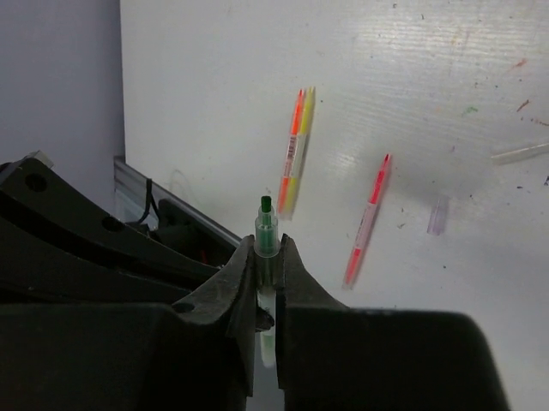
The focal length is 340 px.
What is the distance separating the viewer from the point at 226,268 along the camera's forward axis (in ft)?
0.35

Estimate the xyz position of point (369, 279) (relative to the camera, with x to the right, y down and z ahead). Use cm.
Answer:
(8.6, 7.5, 33.1)

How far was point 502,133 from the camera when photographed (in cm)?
23.2

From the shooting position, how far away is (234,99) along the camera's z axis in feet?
1.36

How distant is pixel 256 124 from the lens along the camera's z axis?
396 mm

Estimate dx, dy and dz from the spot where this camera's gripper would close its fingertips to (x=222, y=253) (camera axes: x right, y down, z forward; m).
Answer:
(-0.078, 0.052, 0.331)

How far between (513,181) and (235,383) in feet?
0.80

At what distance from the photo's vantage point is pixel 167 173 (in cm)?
56.2

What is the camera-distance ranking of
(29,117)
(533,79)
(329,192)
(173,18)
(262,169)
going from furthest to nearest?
1. (29,117)
2. (173,18)
3. (262,169)
4. (329,192)
5. (533,79)

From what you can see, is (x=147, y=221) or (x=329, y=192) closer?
(x=329, y=192)

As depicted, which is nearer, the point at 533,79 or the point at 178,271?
the point at 178,271

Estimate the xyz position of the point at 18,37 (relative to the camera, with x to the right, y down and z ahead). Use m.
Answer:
(-0.404, -0.256, 0.514)

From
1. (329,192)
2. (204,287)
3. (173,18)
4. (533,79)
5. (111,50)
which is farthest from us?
(111,50)

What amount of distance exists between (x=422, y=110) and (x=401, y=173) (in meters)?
0.05

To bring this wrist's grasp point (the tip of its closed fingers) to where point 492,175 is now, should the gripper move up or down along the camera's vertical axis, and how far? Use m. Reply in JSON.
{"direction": "up", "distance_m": 0.039}

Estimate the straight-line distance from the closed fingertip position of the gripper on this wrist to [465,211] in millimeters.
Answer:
183

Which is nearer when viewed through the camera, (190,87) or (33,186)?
(33,186)

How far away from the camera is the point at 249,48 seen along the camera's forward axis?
38.0cm

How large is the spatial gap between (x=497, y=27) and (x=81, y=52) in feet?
2.04

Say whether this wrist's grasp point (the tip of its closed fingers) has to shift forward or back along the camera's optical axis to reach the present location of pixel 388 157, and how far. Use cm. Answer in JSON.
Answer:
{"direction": "forward", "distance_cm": 14.2}

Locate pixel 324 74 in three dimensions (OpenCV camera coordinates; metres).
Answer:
(0.041, -0.123, 0.319)

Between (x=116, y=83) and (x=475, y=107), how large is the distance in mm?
623

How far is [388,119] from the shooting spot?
28.6 centimetres

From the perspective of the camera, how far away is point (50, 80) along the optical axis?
0.56 metres

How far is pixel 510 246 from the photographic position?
24.2 centimetres

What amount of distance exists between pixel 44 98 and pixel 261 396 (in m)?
0.59

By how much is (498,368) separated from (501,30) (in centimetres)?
25.1
